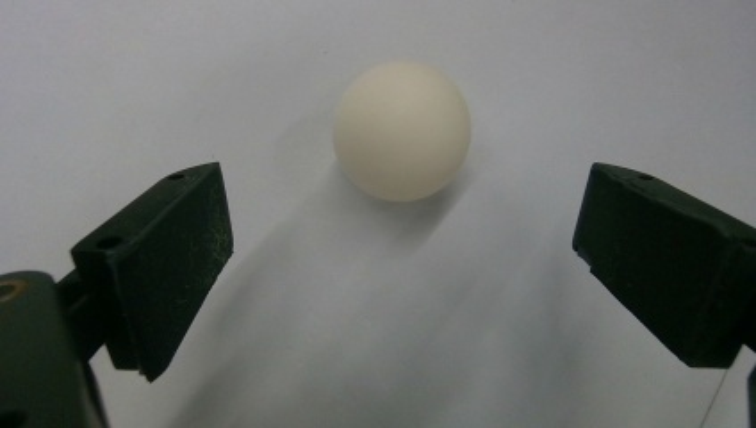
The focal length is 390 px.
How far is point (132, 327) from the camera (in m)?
0.06
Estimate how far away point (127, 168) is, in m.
0.12
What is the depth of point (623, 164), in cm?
13.8
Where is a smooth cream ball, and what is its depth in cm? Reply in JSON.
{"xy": [402, 115], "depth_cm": 9.6}
